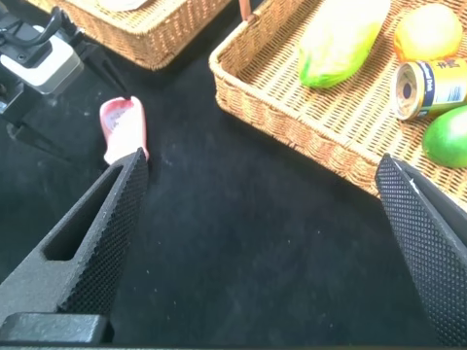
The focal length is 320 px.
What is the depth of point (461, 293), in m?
0.078
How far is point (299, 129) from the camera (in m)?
0.350
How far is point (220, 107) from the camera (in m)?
0.423
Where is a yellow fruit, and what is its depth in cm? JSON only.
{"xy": [429, 29], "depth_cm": 36.8}
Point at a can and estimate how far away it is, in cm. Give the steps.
Pixel: (436, 86)
Endpoints: (443, 60), (449, 109)
Size in the image = sqrt((449 - 443)**2 + (109 - 60)**2) = 49 px
Actual size ~ 5.3 cm
Depth = focal length * actual size / size in the image = 320 * 5.3 / 49 = 34.6 cm
